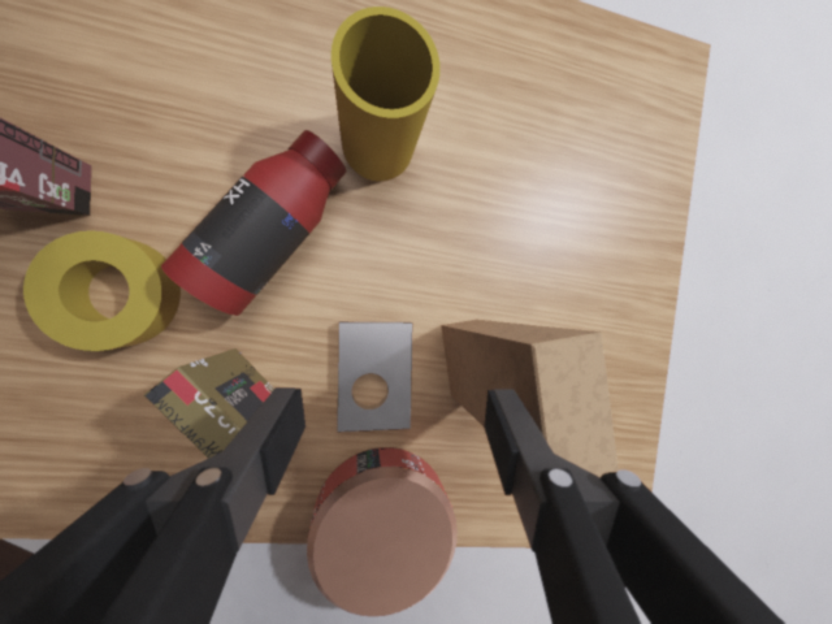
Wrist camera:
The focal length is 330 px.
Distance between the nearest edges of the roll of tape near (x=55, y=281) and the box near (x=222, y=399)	3.5 cm
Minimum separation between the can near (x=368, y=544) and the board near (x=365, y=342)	1.3 cm
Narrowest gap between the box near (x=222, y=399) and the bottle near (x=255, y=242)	2.2 cm
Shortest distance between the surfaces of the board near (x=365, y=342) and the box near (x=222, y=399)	3.0 cm
